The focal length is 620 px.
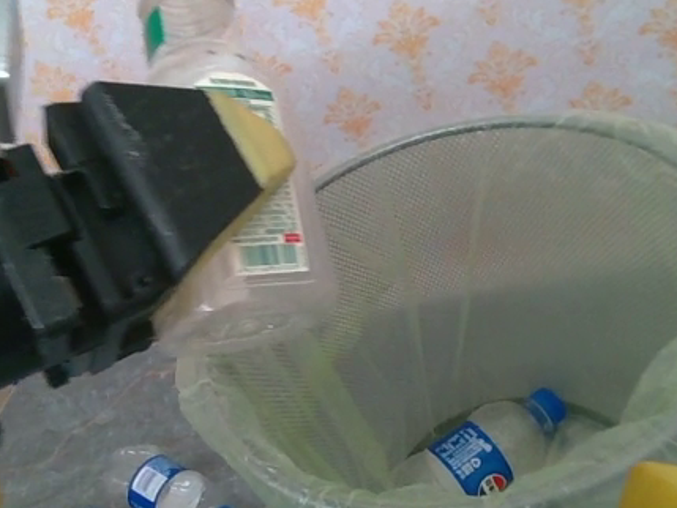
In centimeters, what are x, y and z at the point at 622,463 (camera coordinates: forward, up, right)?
(20.2, -6.8, 9.2)

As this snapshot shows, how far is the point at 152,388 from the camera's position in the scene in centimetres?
74.9

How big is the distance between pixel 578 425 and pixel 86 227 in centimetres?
46.6

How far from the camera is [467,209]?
1.395ft

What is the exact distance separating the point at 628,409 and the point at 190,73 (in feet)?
0.661

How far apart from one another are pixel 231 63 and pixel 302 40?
1.201 feet

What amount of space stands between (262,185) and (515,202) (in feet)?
0.859

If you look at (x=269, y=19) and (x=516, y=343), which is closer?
(x=516, y=343)

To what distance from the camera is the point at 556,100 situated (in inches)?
22.53

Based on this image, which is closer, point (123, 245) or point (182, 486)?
point (123, 245)

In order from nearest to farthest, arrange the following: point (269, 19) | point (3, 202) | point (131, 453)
point (3, 202) → point (269, 19) → point (131, 453)

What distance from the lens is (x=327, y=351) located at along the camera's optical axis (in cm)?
43.0

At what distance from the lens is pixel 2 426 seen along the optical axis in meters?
0.799

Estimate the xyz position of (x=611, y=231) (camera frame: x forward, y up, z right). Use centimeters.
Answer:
(37.1, 1.3, 16.1)

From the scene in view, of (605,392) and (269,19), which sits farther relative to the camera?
(269,19)

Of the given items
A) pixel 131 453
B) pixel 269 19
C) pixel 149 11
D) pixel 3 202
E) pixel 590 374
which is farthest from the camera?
pixel 131 453

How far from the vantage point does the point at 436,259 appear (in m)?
0.451

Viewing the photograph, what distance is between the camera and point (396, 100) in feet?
1.943

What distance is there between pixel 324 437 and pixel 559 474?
0.239 metres

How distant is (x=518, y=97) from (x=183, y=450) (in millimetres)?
494

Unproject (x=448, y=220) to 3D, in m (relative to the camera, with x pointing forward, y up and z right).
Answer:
(0.433, 0.023, 0.076)

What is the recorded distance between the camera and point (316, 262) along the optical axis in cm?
19.8

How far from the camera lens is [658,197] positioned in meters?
0.322
